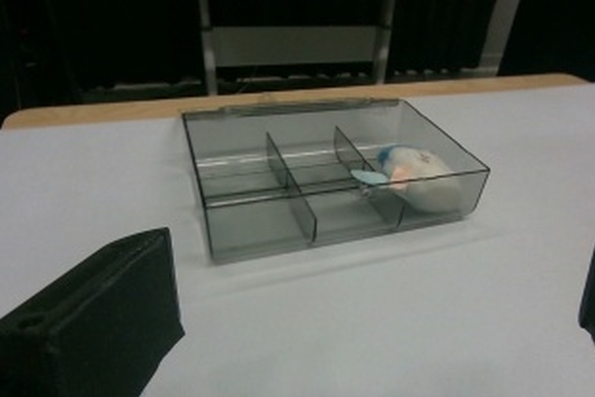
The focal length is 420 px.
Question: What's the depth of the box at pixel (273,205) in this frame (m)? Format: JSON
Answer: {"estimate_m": 0.227}

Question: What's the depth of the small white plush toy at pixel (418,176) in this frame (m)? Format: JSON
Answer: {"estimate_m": 0.268}

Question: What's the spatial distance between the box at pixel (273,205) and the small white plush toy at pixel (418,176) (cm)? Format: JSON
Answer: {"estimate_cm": 9.8}

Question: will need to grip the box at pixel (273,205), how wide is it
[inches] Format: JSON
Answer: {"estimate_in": 7.5}

